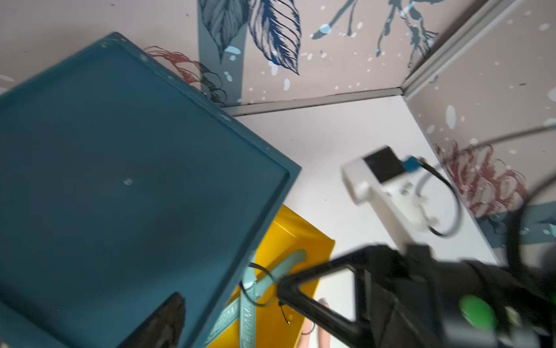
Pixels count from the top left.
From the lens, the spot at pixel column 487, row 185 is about 60.6 cm away.
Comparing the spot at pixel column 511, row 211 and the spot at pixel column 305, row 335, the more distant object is the spot at pixel column 511, row 211.
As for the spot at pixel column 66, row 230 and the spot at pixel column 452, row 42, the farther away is the spot at pixel column 452, row 42.
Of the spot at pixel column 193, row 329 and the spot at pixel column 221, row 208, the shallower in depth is the spot at pixel column 193, row 329.
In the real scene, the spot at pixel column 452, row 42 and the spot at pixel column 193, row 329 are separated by 82.1 cm, point to point.
